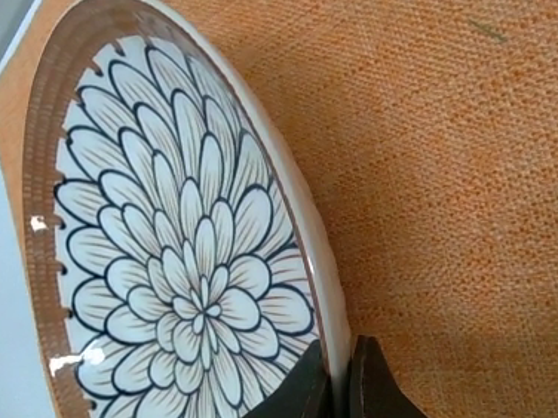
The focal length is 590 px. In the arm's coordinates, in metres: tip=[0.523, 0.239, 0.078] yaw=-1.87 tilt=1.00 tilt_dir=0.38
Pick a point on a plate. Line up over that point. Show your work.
Plate: at (172, 286)
Spot straight below the gripper: (413, 330)
Error right in the picture ≈ -0.103 m
Error up in the picture ≈ 0.004 m
Picture right, in the arm's axes = (cos(yaw), sin(yaw)) = (cos(-1.87), sin(-1.87)) = (-0.295, -0.956)
Picture up, in the arm's axes = (-sin(yaw), cos(yaw)) = (0.956, -0.295)
Move = error right * picture right + error up * picture up = -0.103 * (-0.295, -0.956) + 0.004 * (0.956, -0.295) = (0.034, 0.097) m
New position = tip + move = (0.523, 0.239) + (0.034, 0.097) = (0.557, 0.336) m
Distance to move = sqrt(0.034^2 + 0.097^2) = 0.103 m
Lined up before moving (within 0.02 m)? 0.103 >= 0.02, so no
